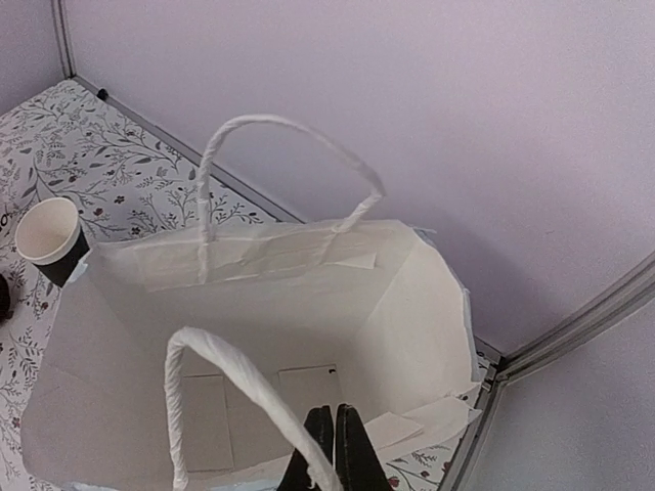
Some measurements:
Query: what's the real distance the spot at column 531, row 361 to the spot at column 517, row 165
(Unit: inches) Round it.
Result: 12
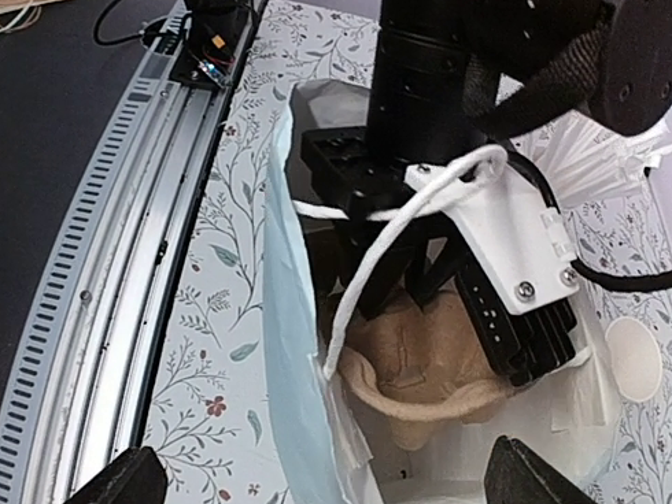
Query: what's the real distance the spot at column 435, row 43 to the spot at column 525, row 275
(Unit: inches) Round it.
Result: 4
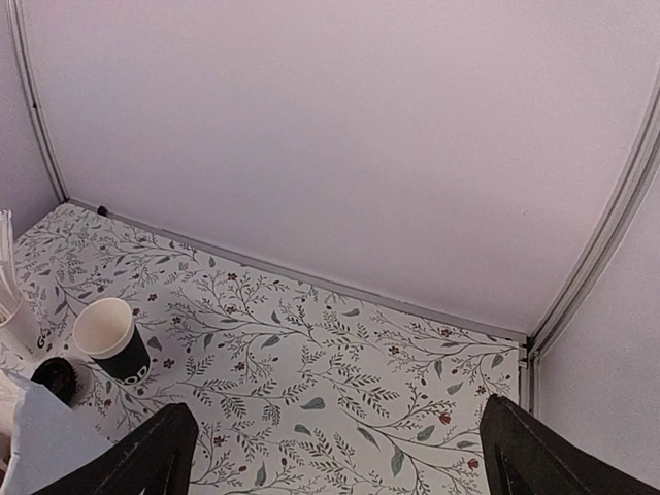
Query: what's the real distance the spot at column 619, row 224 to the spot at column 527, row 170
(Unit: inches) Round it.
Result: 6
